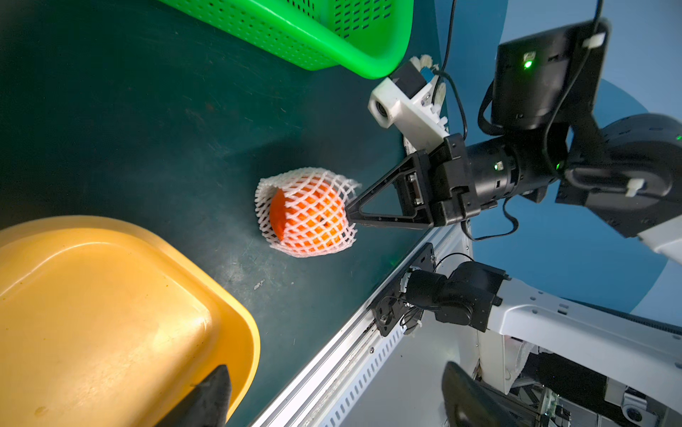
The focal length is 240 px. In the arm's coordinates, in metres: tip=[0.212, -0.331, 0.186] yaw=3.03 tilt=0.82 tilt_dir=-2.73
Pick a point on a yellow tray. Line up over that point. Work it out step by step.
Yellow tray: pixel (119, 323)
Spot straight below the gripper: (211, 272)
Error right in the image: about -0.065 m
Error up in the image: about -0.024 m
Image right, in the arm's axes = (cos(yaw), sin(yaw)) = (cos(3.03), sin(3.03)) = (-0.994, 0.111)
Image up, in the arm's axes = (-sin(yaw), cos(yaw)) = (-0.111, -0.994)
Move = error right * image right + error up * image up = -0.065 * (-0.994, 0.111) + (-0.024) * (-0.111, -0.994) = (0.067, 0.017) m
Target = tip + move = (0.212, -0.331) + (0.067, 0.017) = (0.279, -0.314) m
Length of the move = sqrt(0.067^2 + 0.017^2) = 0.069 m
Lined up already (within 0.02 m)? 0.069 >= 0.02, so no
